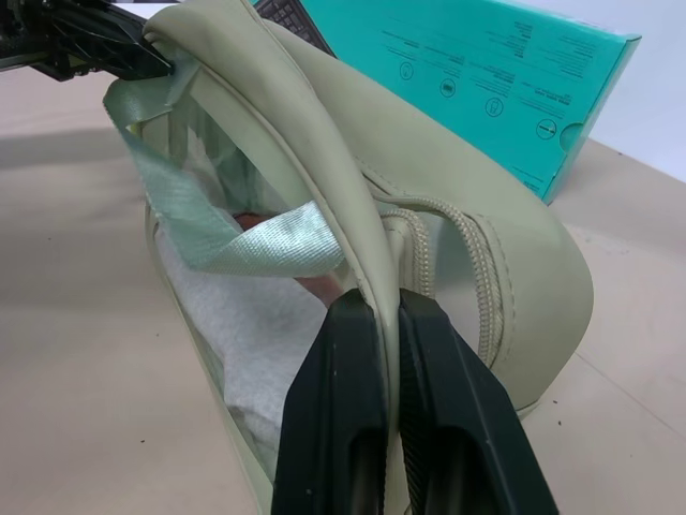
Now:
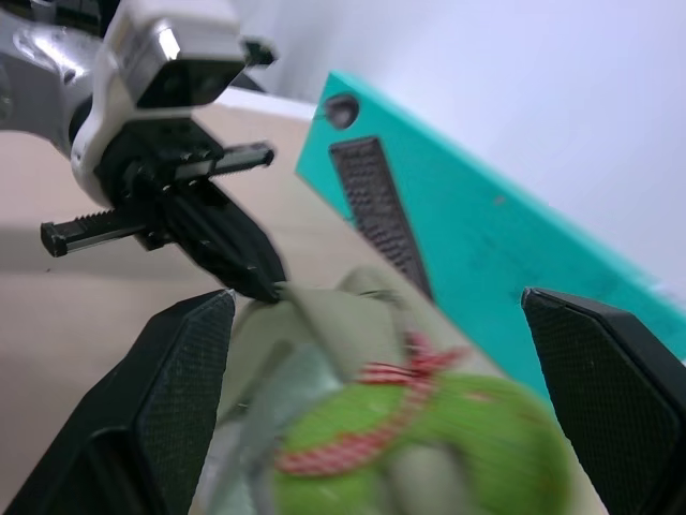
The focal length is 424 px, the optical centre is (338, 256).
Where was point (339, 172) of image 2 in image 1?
hidden
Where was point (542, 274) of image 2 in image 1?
[466, 53]
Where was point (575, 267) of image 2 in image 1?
[493, 32]
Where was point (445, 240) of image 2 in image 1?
[373, 60]
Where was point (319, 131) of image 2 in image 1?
out of view
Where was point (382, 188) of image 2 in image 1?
[305, 32]
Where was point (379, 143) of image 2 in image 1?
out of view
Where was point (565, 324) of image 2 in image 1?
on the gripper
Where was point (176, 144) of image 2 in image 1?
out of view
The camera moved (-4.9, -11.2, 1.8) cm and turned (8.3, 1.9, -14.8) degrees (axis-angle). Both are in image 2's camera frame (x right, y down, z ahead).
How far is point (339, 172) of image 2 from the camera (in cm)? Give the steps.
Match in image 1: hidden, so can't triangulate
Estimated depth ≈ 55.6 cm
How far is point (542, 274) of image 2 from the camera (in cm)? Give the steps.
Match in image 1: (466, 53)
Lens distortion: small
With the camera's turn undone = (466, 53) rotated by (-8.3, -1.9, 14.8) degrees = (482, 160)
Shift in y = 160 - 274 = -114 px
Pixels from centre = 160 - 256 = -96 px
Depth = (focal length × move down - pixels from centre × move ahead) / shift = (424 × (-11.2) - (-96) × 1.8) / (-114) = (-4748.8 - (-172.8)) / (-114) = -4576 / (-114) = 40.1 cm
